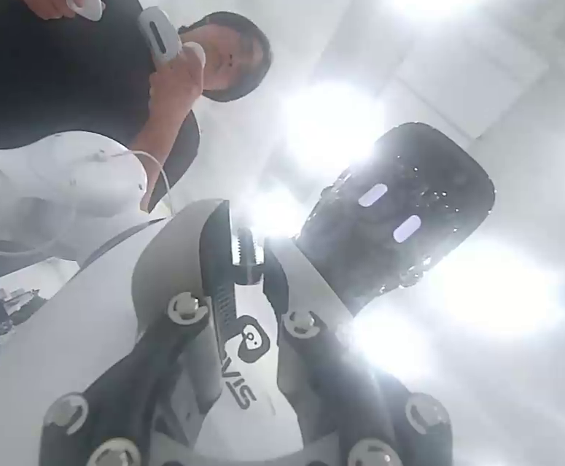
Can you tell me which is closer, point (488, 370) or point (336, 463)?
point (336, 463)

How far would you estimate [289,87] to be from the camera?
12.981 feet

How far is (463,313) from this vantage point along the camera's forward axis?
3.345 m

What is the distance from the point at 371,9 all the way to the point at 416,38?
21.30 inches

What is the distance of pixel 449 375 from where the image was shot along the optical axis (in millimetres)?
3584

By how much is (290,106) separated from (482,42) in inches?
75.34

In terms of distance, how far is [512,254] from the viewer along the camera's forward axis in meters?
2.949

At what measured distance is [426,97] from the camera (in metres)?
3.041

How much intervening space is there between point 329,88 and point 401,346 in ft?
9.262

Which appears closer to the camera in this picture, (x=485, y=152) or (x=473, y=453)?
(x=485, y=152)

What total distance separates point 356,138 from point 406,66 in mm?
762

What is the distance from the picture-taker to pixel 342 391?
0.075 meters

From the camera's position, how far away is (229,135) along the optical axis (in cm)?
467.3

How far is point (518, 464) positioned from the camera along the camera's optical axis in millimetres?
3334

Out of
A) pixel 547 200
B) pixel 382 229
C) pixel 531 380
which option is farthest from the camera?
pixel 531 380

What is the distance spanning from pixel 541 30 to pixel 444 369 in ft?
9.843

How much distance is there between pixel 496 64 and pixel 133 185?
3132 mm

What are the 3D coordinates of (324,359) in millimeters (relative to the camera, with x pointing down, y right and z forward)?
(30, 10, 83)

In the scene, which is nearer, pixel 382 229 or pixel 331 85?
pixel 382 229

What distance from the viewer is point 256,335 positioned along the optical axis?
0.829ft

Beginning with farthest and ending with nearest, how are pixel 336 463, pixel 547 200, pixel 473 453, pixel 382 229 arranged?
pixel 473 453
pixel 547 200
pixel 382 229
pixel 336 463

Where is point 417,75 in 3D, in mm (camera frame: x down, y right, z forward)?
(-1334, 1141, 3045)

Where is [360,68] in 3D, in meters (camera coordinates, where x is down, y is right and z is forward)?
(-1.556, 0.738, 3.378)
